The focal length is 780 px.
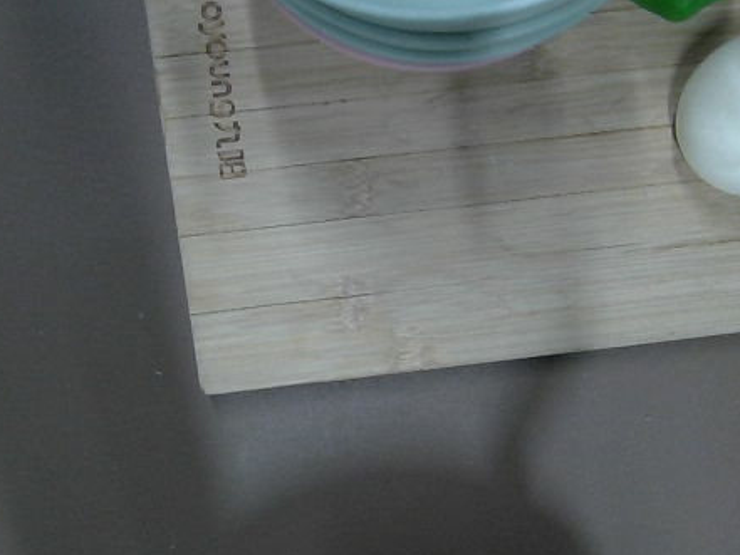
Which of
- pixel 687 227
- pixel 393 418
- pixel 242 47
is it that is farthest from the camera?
pixel 393 418

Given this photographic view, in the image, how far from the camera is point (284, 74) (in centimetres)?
28.9

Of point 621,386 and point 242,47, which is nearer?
point 242,47

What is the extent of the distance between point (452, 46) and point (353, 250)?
115mm

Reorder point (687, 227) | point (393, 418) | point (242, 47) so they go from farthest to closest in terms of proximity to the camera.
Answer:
point (393, 418)
point (687, 227)
point (242, 47)

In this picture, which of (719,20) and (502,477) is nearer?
(719,20)

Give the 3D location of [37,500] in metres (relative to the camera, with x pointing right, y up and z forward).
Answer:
(-0.141, -0.094, 0.327)

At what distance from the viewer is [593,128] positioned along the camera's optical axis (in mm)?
299

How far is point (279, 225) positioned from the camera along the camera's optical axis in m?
0.298

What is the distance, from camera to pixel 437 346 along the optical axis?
0.310 m

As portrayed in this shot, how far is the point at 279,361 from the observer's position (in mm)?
307

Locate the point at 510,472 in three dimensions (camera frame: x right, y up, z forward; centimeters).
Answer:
(6.1, -8.4, 33.7)

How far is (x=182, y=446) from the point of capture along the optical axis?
0.327 metres

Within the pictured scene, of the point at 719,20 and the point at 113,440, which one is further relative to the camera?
the point at 113,440

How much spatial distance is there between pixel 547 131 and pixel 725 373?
133mm

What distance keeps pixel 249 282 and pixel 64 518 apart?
0.134 metres

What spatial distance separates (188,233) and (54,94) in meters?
0.077

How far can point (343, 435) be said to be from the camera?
33.0cm

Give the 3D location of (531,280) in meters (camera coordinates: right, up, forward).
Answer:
(0.064, -0.001, 0.308)

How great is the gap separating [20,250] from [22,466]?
0.092 metres

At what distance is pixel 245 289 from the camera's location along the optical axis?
30.2 centimetres

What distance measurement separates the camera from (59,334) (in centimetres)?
31.6

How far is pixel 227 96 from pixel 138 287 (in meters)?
0.087
